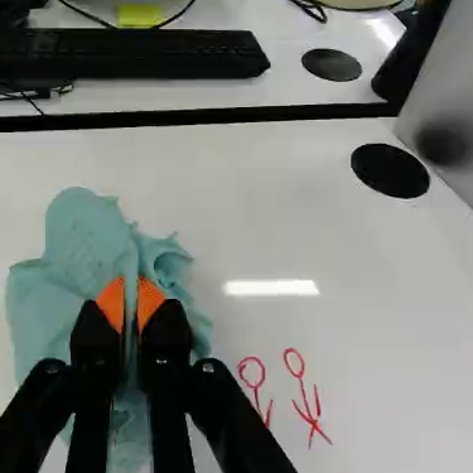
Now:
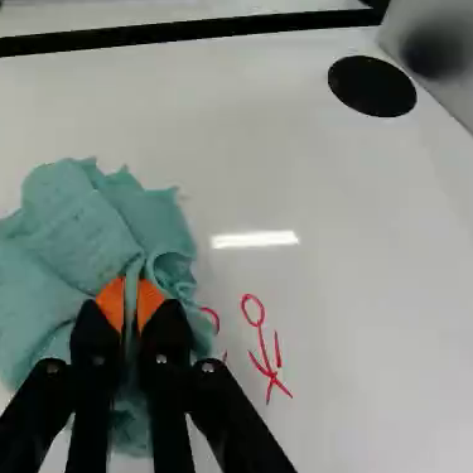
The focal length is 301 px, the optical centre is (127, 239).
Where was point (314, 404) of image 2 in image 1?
[351, 450]
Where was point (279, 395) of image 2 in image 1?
[319, 441]
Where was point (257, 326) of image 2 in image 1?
[299, 376]
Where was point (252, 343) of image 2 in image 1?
[295, 392]
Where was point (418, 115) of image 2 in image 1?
[431, 197]
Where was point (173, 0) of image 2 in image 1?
[217, 89]
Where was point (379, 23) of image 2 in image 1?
[396, 115]
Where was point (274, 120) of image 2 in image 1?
[306, 196]
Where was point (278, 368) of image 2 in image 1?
[317, 417]
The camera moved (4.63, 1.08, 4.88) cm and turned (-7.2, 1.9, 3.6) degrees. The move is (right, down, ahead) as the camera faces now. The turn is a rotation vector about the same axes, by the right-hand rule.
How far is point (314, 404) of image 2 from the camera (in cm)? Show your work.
Match in image 1: (351, 450)
Lens distortion: too large to triangulate
Estimated depth ≈ 19.5 cm
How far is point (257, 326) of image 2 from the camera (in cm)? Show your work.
Match in image 1: (299, 376)
Lens distortion: small
With the camera's turn undone = (299, 376) rotated by (7.2, -1.9, -3.6) degrees = (285, 321)
Shift in x = 285 − 257 = 28 px
Pixels from centre = 285 − 127 = 158 px
Depth = (focal length × move right − pixels from centre × move ahead) / shift = (301 × 4.63 − 158 × 4.88) / 28 = (1393.63 − 771.04) / 28 = 622.59 / 28 = 22.2 cm
